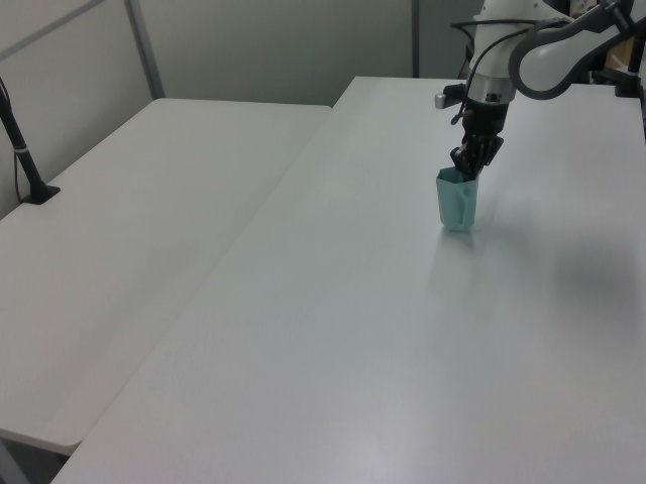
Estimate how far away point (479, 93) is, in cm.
105.8
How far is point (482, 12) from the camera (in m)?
1.008
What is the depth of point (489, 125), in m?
1.090
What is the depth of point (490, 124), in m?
1.088
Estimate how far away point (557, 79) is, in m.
0.911
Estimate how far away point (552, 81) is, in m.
0.913
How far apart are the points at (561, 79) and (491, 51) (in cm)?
14.7
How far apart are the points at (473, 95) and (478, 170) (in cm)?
16.6
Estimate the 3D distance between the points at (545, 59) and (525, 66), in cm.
3.0
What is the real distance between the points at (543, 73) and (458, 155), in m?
0.245
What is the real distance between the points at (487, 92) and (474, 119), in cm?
5.8
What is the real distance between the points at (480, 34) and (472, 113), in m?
0.137
